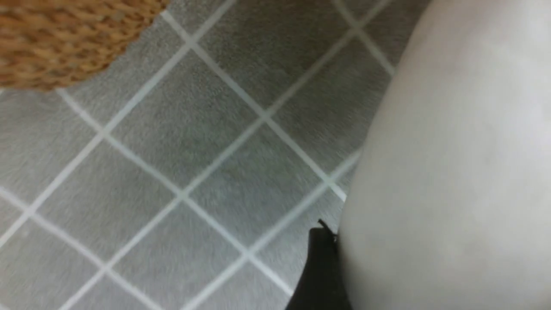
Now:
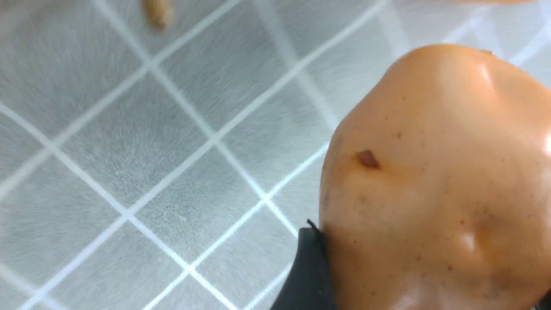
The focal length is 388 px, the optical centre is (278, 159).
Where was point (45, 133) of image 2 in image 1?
[255, 101]
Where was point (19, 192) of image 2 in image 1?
[232, 159]
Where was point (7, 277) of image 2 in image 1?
[221, 240]
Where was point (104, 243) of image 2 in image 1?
[305, 210]
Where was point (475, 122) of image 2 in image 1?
out of view
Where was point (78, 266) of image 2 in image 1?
[282, 232]
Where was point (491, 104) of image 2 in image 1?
out of view
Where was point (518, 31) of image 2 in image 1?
out of view
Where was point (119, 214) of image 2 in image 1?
[319, 182]
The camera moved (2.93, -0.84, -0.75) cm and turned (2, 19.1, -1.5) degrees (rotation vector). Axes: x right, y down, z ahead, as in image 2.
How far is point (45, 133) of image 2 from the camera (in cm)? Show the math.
In image 1: (255, 101)
Lens distortion: small
Corrected for the turn = (255, 101) rotated by (-2, -19.1, 1.5) degrees = (119, 108)
Shift in x = 119 - 45 = 74 px
Pixels from centre = 119 - 278 = -159 px
Depth = (focal length · move right - pixels from centre · move ahead) / shift = (388 · 2.93 - (-159) · (-0.75)) / 74 = (1136.84 - 119.25) / 74 = 1017.59 / 74 = 13.8 cm
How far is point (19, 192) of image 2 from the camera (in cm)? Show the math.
In image 1: (232, 159)
Lens distortion: small
Corrected for the turn = (232, 159) rotated by (-2, -19.1, 1.5) degrees = (90, 170)
Shift in x = 90 - 19 = 71 px
Pixels from centre = 90 - 278 = -188 px
Depth = (focal length · move right - pixels from centre · move ahead) / shift = (388 · 2.93 - (-188) · (-0.75)) / 71 = (1136.84 - 141) / 71 = 995.84 / 71 = 14.0 cm
